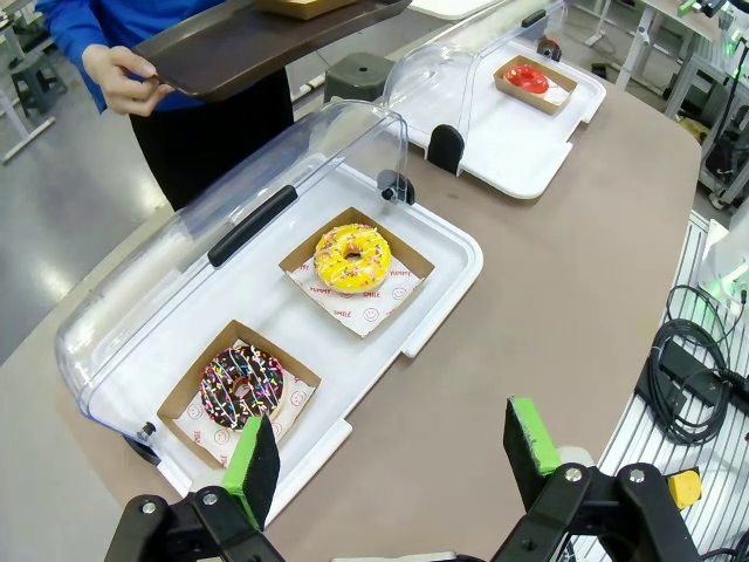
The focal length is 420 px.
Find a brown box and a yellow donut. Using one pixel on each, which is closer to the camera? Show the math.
Brown box: pixel (185, 389), depth ≈ 43.1 cm
Yellow donut: pixel (363, 274), depth ≈ 49.0 cm
Depths: 43.1 < 49.0
Answer: brown box
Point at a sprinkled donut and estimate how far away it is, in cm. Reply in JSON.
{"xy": [242, 379], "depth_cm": 42.1}
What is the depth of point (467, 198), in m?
0.601
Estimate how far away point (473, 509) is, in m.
0.397
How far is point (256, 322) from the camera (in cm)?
49.5
